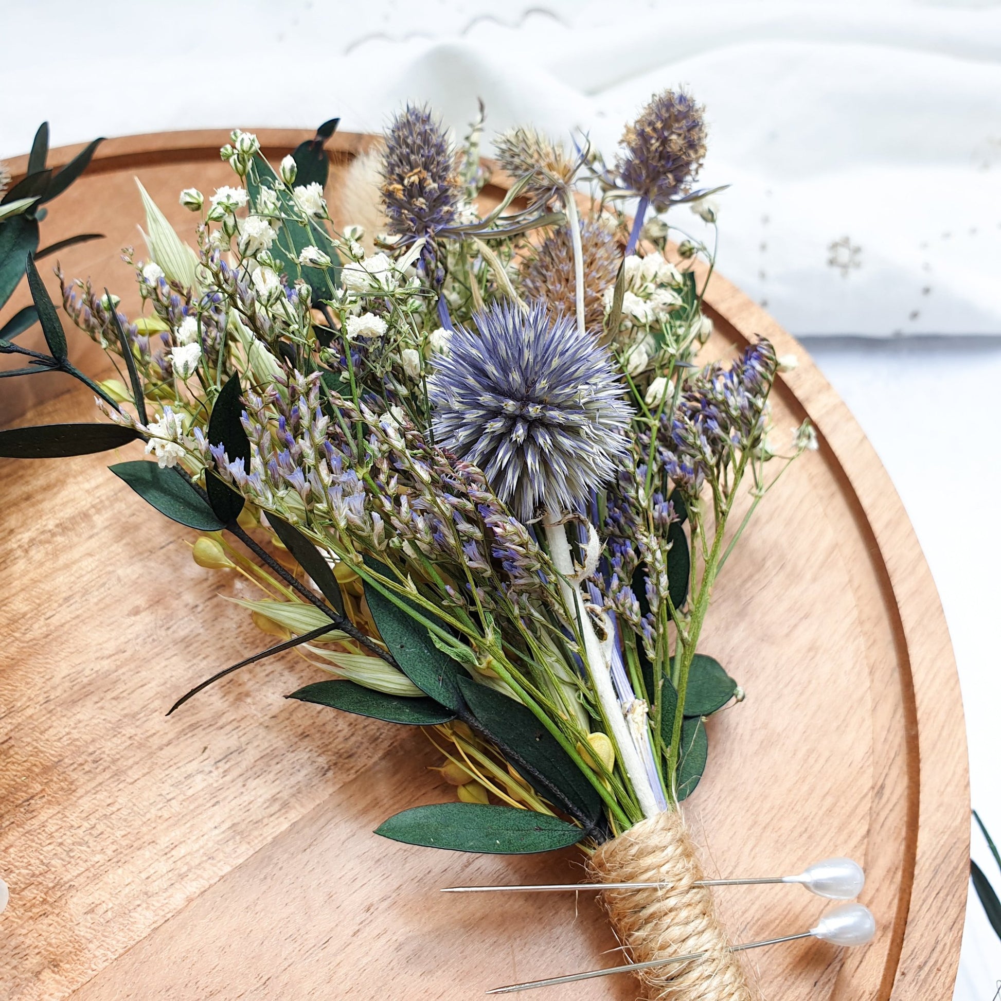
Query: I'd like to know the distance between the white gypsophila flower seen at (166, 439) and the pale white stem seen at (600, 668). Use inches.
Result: 2.9
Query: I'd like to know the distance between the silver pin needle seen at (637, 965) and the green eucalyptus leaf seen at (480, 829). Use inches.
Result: 1.2
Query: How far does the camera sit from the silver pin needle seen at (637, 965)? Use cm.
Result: 19.6
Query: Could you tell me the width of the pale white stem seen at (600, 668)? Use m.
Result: 0.003
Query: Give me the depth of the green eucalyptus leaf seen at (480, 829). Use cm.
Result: 20.0
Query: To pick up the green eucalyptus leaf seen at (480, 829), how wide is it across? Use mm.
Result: 7
